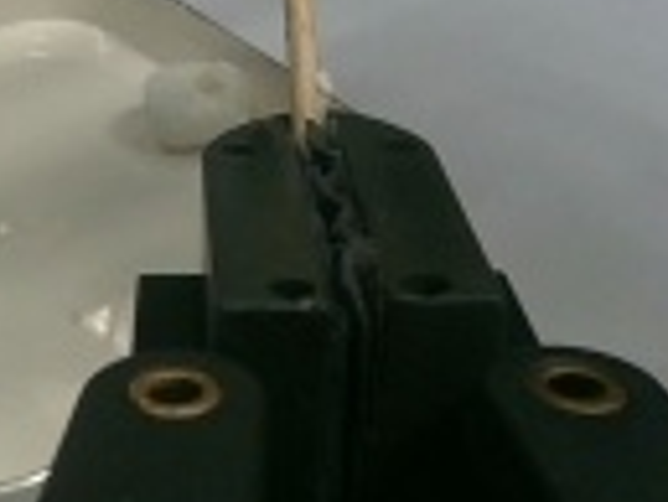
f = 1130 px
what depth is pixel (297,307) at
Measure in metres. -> The camera is 0.08 metres from pixel (297,307).
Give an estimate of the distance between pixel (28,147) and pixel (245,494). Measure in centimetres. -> Approximately 22 centimetres.
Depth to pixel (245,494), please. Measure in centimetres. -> Its depth is about 7 centimetres.
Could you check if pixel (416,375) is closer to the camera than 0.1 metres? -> Yes.
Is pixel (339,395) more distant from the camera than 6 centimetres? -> Yes.
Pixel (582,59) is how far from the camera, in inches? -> About 14 inches from the camera.
